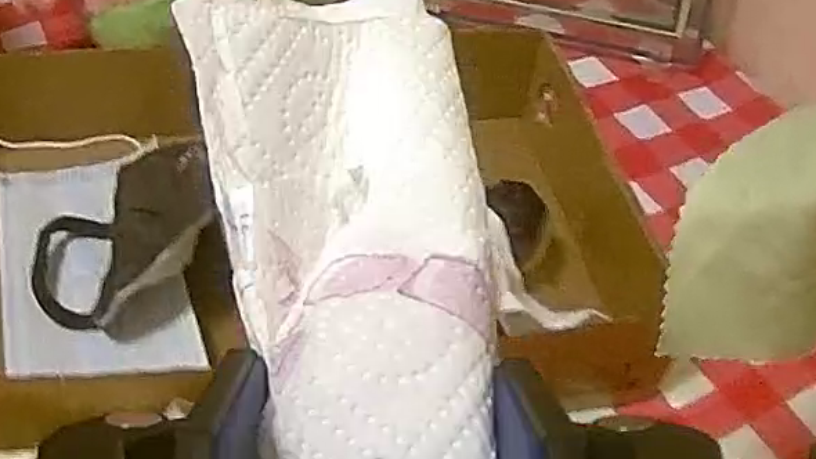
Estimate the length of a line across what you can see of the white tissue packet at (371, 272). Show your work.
Real size: about 4.0 cm
Opposite edges: (235, 288), (490, 259)
Size in pixels = sqrt((490 - 235)^2 + (288 - 259)^2) = 257 px
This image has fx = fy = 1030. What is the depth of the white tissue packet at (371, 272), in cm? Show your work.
Depth = focal length * real size / size in pixels = 1030 * 4.0 / 257 = 16.0 cm
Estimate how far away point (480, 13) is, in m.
0.68
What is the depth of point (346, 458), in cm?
13.4
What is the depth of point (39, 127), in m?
0.54
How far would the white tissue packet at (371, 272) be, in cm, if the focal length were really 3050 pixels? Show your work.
Depth = focal length * real size / size in pixels = 3050 * 4.0 / 257 = 47.5 cm
